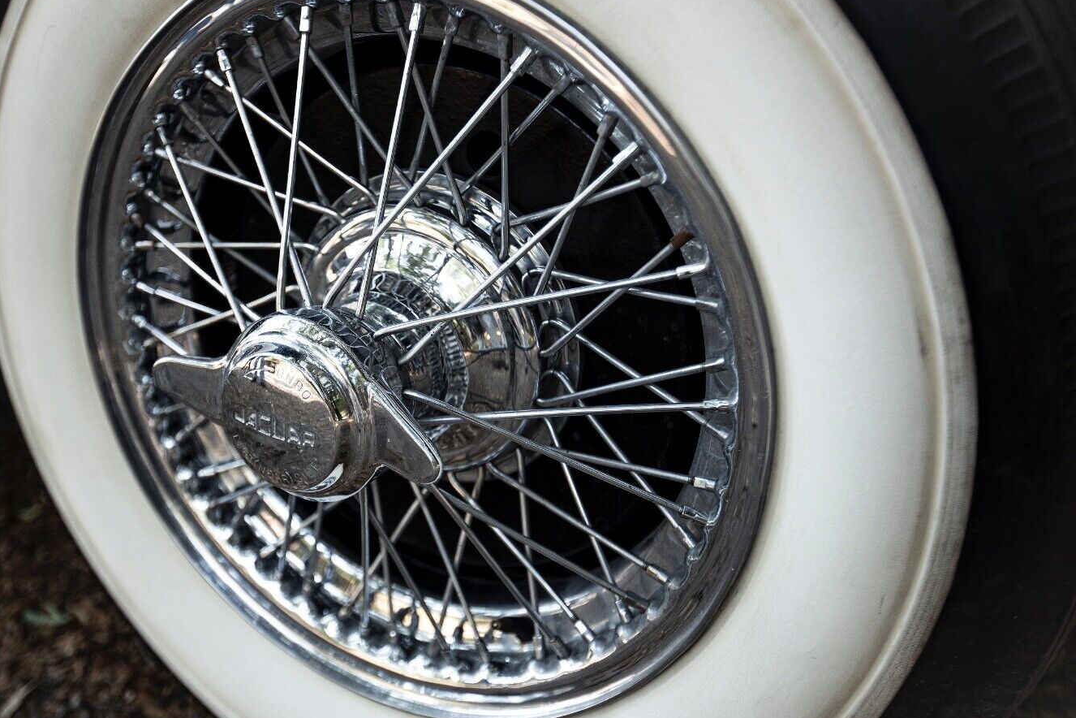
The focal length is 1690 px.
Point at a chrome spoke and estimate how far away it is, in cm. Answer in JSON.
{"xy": [528, 300], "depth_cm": 85.7}
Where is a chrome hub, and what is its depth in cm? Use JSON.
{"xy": [307, 402], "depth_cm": 87.4}
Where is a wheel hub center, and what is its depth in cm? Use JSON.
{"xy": [439, 287], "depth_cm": 92.2}
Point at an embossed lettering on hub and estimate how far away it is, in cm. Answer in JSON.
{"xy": [275, 428], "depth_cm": 89.5}
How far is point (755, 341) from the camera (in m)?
0.798
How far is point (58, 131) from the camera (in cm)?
98.0
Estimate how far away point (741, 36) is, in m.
0.753
